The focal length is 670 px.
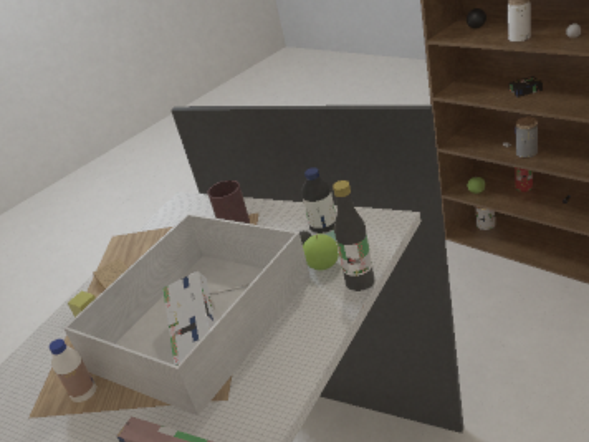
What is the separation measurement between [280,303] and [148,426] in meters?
0.364

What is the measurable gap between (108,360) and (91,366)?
0.282 feet

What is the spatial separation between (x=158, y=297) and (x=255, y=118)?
0.543 m

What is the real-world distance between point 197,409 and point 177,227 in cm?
46.9

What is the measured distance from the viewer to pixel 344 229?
127.4 centimetres

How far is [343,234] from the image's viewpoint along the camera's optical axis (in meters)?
1.278

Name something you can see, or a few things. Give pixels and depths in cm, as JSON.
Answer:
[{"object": "box", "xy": [187, 313], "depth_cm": 127.8}, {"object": "bottle", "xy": [71, 371], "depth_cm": 120.3}]

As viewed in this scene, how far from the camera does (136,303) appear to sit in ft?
4.593

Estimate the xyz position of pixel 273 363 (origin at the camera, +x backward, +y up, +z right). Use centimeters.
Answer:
(-122.5, -26.3, -3.8)

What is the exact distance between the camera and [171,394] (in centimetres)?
116.1

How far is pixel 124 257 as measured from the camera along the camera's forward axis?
64.69 inches

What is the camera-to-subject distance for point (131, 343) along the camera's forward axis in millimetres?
1352

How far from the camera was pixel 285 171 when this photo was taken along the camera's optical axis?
177.8 centimetres

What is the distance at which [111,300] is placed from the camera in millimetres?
1339

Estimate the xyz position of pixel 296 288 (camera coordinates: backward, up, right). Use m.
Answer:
(-1.374, -0.140, 0.005)

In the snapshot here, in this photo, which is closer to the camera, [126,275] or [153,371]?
[153,371]
